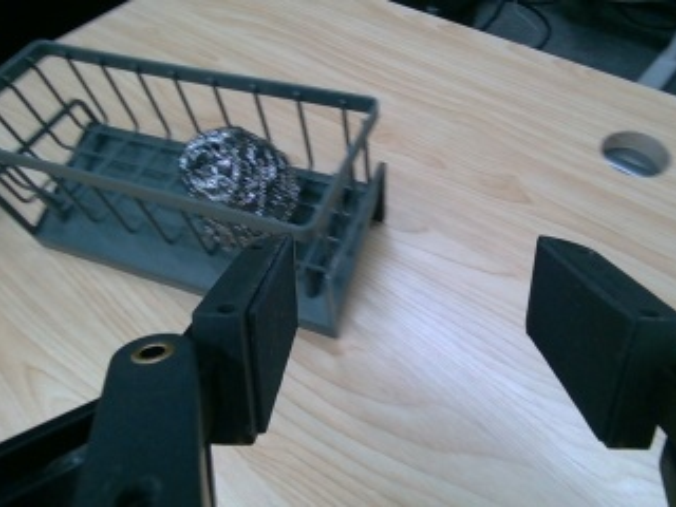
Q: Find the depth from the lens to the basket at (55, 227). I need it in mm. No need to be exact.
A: Roughly 331 mm.
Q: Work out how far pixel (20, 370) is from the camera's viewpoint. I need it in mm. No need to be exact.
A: Close to 290 mm.
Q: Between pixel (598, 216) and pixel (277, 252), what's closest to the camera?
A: Pixel (277, 252) is closer.
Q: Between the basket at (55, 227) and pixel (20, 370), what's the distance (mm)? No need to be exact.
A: My estimate is 98 mm.
